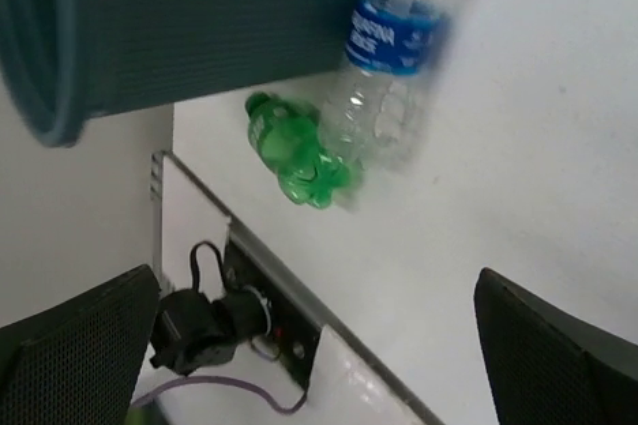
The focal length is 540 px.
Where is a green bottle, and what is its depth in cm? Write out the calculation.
Pixel: (281, 131)
Edge pixels: (267, 166), (317, 132)
Size in the image = √((317 - 267)² + (166 - 132)²) = 60 px
Actual size ≈ 5.6 cm
Distance from the camera = focal length · actual size / size in the image = 540 · 5.6 / 60 = 50.4 cm
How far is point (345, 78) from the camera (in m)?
0.458
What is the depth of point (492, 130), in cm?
36.8
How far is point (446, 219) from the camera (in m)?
0.419
